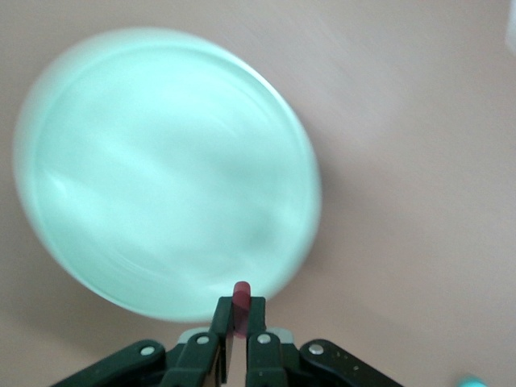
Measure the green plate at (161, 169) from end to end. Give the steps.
Actual size ≈ 23.4 cm
Edges: (41, 75), (292, 276)
Size in the image = sqrt((292 - 41)^2 + (276 - 75)^2) = 322 px
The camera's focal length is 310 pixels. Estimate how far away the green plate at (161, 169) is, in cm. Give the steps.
Distance from the camera = focal length * actual size / size in the image = 310 * 23.4 / 322 = 22.5 cm
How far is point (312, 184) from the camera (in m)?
0.230
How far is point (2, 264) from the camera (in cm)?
26.0
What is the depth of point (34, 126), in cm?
20.3
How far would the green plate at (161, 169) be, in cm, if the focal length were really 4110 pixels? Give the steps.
Distance from the camera = focal length * actual size / size in the image = 4110 * 23.4 / 322 = 298.7 cm
